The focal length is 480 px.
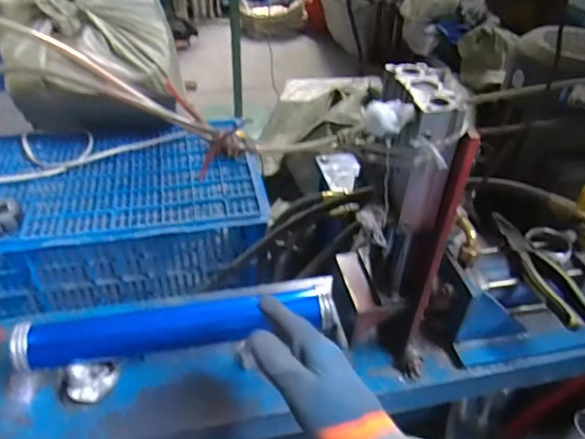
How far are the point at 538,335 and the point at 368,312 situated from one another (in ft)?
0.822

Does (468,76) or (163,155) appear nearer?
(163,155)

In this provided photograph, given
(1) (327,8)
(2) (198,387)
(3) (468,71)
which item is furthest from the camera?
(1) (327,8)

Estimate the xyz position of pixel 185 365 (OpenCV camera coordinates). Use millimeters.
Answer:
(-128, 175, 576)

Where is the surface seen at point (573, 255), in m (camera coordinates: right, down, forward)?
(0.371, 0.047, 0.624)

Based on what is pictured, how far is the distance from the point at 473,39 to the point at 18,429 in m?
1.287

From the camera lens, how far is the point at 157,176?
1.074 metres

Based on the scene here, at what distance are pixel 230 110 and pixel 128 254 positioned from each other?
1.186 metres

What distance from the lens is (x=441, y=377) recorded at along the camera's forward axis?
579mm

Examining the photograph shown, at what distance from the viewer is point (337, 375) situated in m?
0.380

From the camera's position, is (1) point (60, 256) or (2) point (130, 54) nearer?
(1) point (60, 256)

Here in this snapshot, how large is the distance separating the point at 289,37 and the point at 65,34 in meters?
1.765

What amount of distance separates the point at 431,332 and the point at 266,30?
236.9 centimetres

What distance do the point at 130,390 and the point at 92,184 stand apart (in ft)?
1.999

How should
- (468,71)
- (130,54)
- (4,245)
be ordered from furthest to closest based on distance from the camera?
(468,71), (130,54), (4,245)

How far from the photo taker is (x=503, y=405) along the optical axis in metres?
0.858

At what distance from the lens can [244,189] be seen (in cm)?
104.8

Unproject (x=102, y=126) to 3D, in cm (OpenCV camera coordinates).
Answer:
(-45.0, -21.9, 115.8)

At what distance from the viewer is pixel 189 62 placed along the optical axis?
222.6 cm

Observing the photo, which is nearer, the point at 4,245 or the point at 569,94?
the point at 569,94

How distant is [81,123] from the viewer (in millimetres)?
1135

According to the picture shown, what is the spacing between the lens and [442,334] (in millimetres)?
602

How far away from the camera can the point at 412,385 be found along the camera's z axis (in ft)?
1.874
